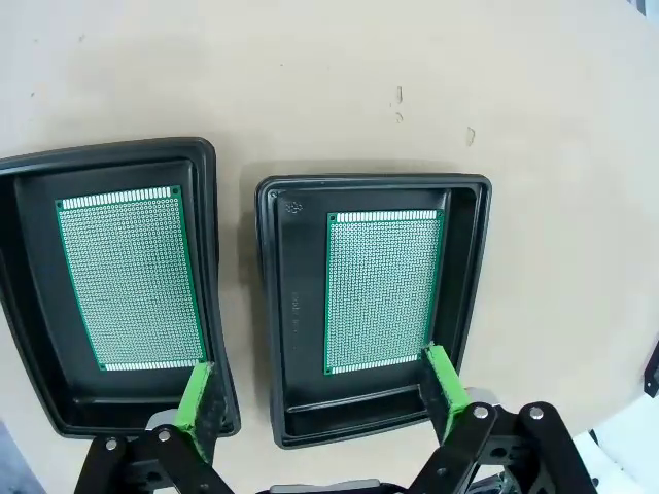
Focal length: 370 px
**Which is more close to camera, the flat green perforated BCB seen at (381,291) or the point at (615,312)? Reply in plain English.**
That's the flat green perforated BCB seen at (381,291).

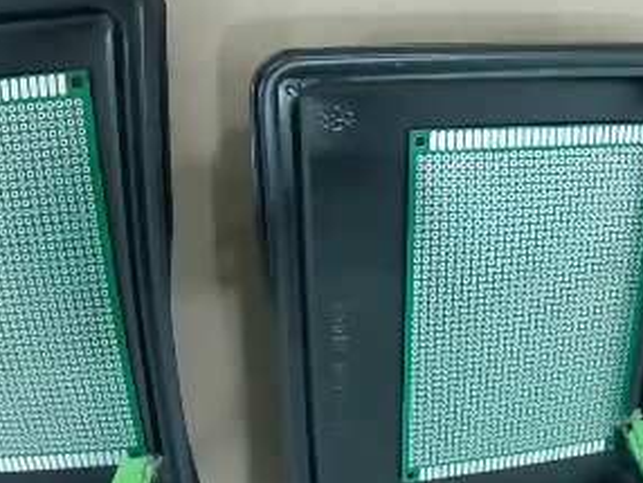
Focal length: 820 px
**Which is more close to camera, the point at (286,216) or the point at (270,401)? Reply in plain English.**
That's the point at (286,216).

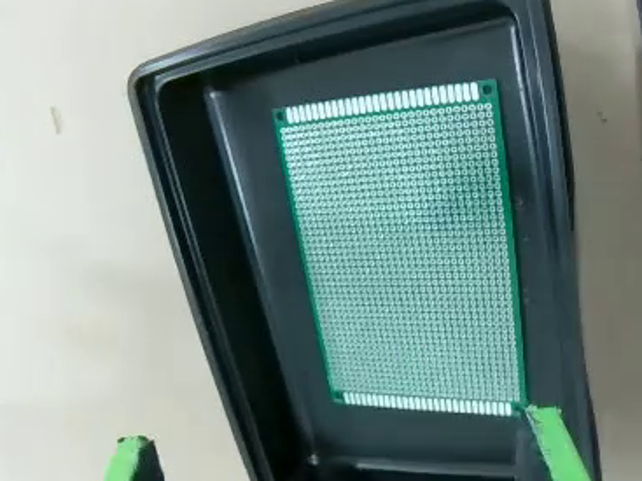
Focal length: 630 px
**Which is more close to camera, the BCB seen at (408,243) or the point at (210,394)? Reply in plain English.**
That's the BCB seen at (408,243).

